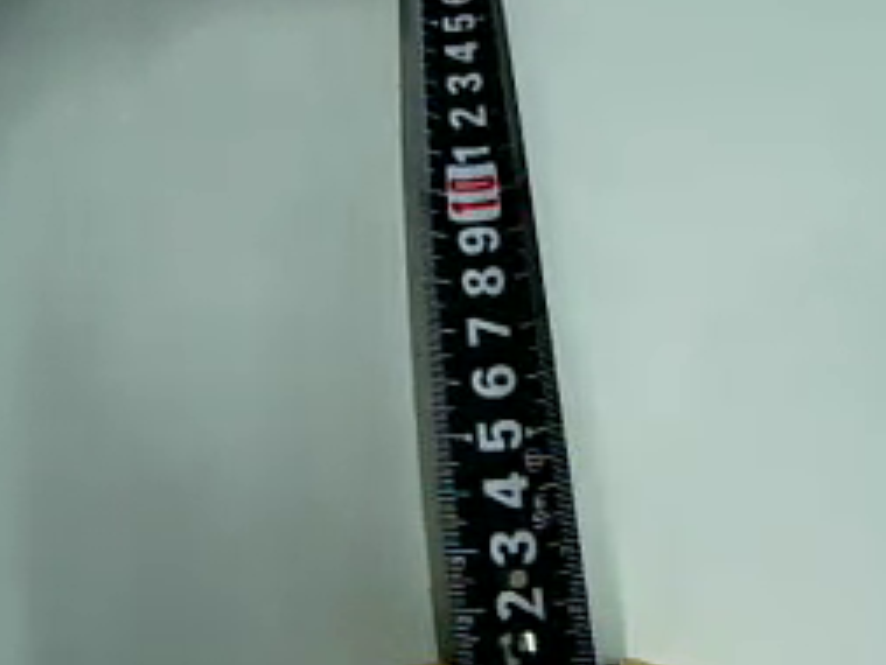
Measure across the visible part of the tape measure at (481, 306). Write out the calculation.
True span ≈ 2.3 cm
Endpoints: (414, 316), (542, 298)
Span in the image = √((542 − 414)² + (316 − 298)²) = 129 px
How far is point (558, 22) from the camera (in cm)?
18.3
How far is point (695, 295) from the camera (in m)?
0.154
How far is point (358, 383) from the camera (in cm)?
14.8
